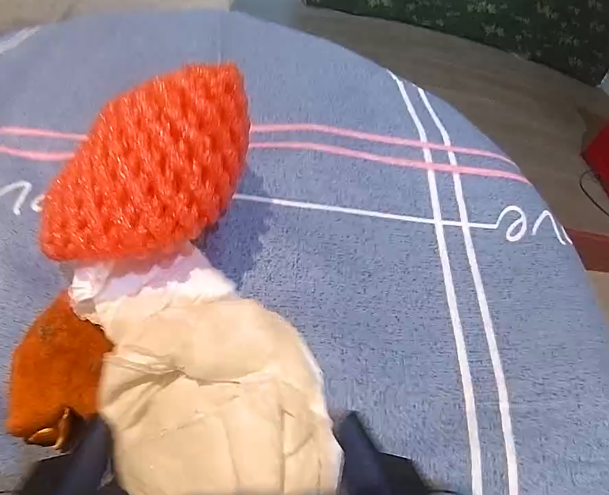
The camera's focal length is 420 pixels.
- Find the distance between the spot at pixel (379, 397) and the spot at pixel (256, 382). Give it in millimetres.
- About 44 millimetres.
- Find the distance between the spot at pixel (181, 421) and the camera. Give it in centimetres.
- About 9.7 centimetres.
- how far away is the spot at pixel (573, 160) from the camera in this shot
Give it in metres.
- About 1.279 metres.
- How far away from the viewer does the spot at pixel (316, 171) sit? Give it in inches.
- About 7.4 inches.
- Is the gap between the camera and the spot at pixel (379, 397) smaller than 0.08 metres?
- No.
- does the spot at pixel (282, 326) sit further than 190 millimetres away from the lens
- No.
